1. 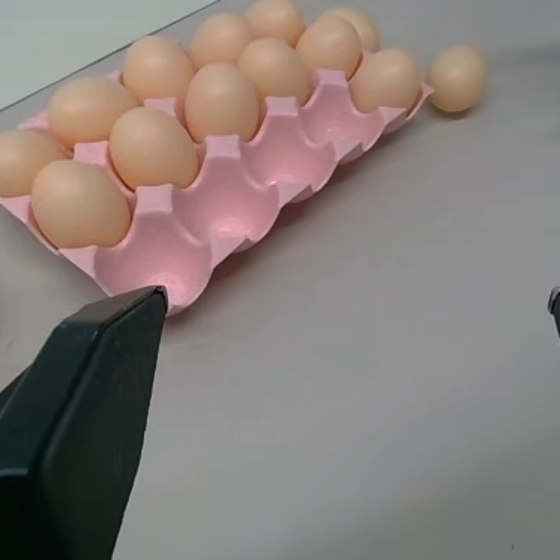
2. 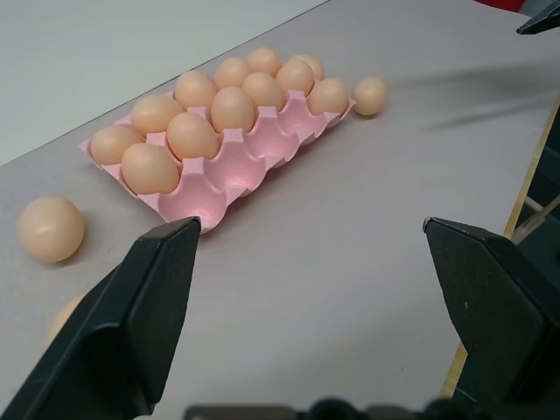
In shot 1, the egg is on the left.
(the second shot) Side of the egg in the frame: left.
